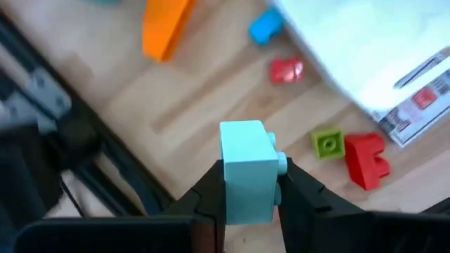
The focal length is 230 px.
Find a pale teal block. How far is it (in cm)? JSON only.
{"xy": [247, 173], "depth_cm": 8.3}
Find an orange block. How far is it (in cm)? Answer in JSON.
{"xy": [166, 28], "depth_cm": 23.7}
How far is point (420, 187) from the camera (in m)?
0.299
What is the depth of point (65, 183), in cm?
32.0
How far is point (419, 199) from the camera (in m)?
0.304
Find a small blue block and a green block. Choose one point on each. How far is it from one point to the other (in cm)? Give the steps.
Small blue block: pixel (266, 26), depth ≈ 23.1 cm
Green block: pixel (328, 144), depth ≈ 27.5 cm
Gap in the image plane ≈ 14.9 cm
Depth gap = 27.5 - 23.1 = 4.4 cm
Total distance = √(gap in the image plane² + depth gap²) = √(14.9² + 4.4²) = 15.5 cm
